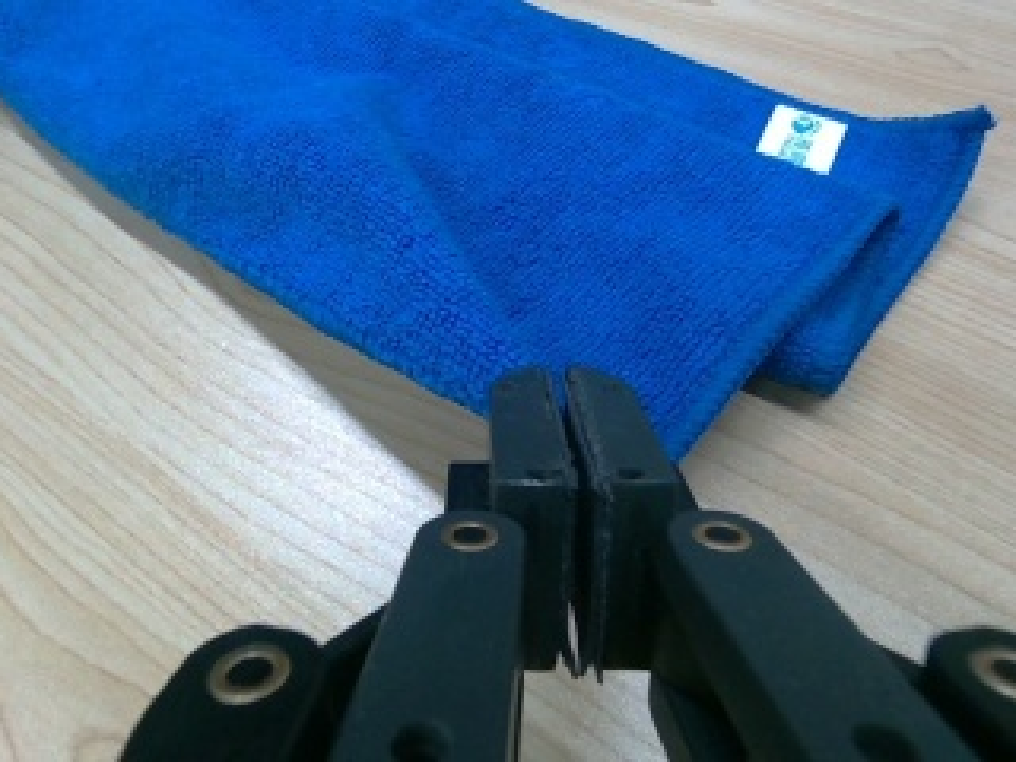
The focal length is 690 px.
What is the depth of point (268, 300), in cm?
18.3
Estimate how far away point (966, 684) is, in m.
0.05
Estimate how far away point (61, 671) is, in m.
0.13
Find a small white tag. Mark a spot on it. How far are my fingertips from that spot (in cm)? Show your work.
Where the fingertips would meet: at (548, 433), depth ≈ 11.2 cm
Small white tag: at (801, 138), depth ≈ 19.4 cm
Ahead = object depth − fingertip depth = 19.4 − 11.2 = 8.2 cm
Right of the fingertips ≈ 7.8 cm
Down from the fingertips ≈ -7.7 cm
Distance = √(ahead² + right² + down²) = √(8.2² + 7.8² + (-7.7)²) = 13.7 cm
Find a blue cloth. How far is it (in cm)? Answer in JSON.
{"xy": [474, 176], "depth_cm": 19.1}
